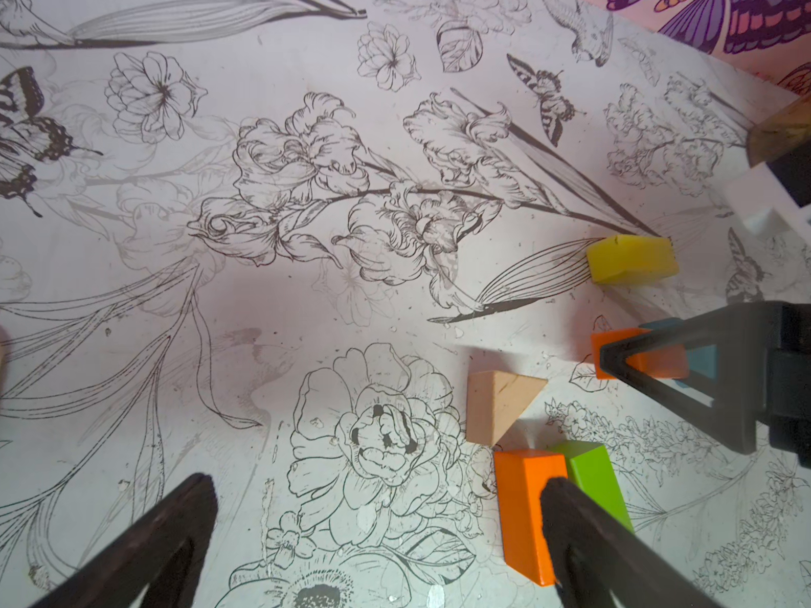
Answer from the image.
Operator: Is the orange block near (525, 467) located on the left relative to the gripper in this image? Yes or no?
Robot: No.
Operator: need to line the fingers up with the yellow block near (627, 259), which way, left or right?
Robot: Right.
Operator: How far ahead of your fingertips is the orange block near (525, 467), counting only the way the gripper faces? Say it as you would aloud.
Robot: Seven centimetres.
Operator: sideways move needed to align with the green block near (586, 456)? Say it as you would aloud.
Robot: Right: twelve centimetres.
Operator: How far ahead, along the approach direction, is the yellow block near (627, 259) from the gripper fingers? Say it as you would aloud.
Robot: Nineteen centimetres.
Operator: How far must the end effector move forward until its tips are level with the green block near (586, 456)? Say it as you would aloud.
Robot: Eight centimetres.
